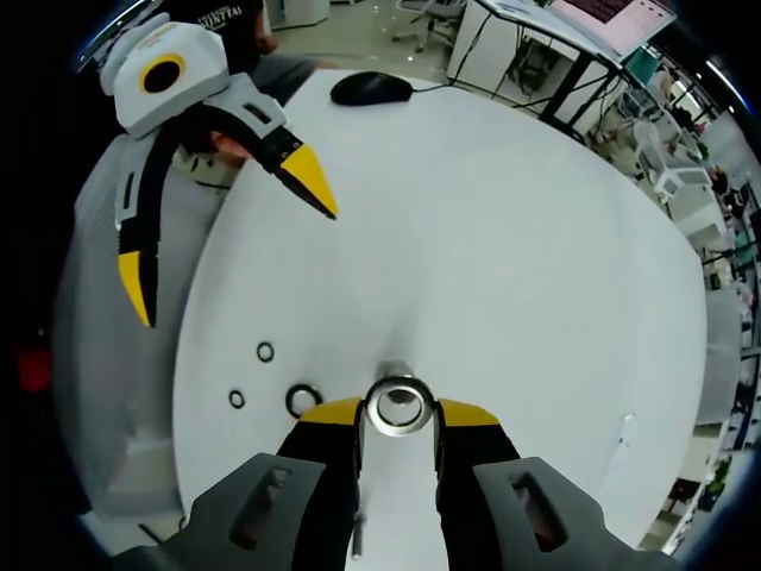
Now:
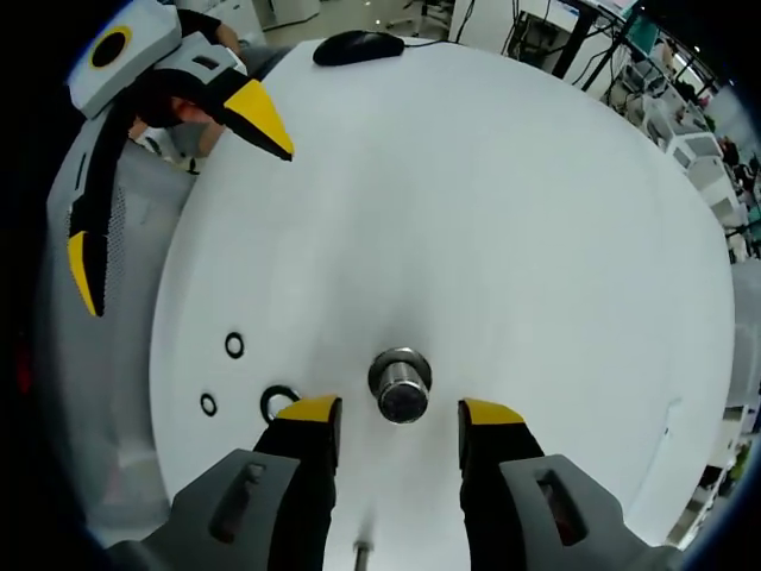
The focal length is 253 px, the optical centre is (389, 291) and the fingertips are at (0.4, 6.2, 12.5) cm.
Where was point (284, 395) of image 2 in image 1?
[307, 391]
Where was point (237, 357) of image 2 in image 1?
[267, 361]
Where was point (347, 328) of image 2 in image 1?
[359, 341]
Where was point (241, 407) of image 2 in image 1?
[268, 402]
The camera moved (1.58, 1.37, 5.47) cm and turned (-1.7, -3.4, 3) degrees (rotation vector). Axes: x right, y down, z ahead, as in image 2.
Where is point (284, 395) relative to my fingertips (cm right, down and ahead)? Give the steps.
In image 1: (307, 391)
Lens distortion: too large to triangulate
Estimated depth ≈ 14.8 cm
Right of the camera ≈ -7.0 cm
Down from the camera ≈ 7.0 cm
Offset = (right, down, depth) - fingertips = (-7.0, 7.0, 14.8) - (0.4, 6.2, 12.5) = (-7.4, 0.8, 2.3) cm
Between the fingers? no
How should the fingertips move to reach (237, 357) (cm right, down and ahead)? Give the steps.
In image 1: (267, 361)
Lens distortion: too large to triangulate
Estimated depth ≈ 15.3 cm
Right of the camera ≈ -10.9 cm
Down from the camera ≈ 4.8 cm
Offset = (right, down, depth) - fingertips = (-10.9, 4.8, 15.3) - (0.4, 6.2, 12.5) = (-11.3, -1.4, 2.8) cm
Between the fingers? no
